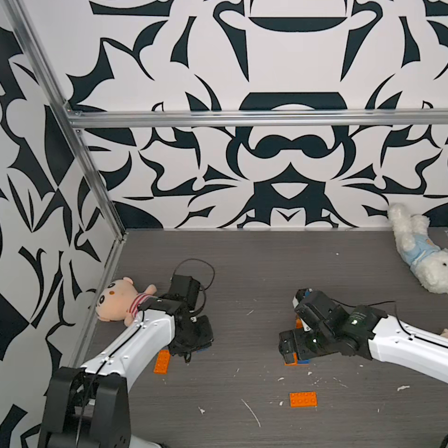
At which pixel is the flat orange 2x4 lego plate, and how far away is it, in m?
(297, 398), 0.860 m
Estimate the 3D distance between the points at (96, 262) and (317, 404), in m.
0.814
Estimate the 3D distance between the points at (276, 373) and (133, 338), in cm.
46.6
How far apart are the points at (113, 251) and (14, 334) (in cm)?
50.4
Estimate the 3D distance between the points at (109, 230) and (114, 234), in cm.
2.5
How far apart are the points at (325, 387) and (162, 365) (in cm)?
42.1
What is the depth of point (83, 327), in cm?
104.6
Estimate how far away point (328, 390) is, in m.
0.885
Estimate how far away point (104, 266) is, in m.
1.192
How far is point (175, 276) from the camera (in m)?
0.737
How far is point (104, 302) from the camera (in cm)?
93.8
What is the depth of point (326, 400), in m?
0.869
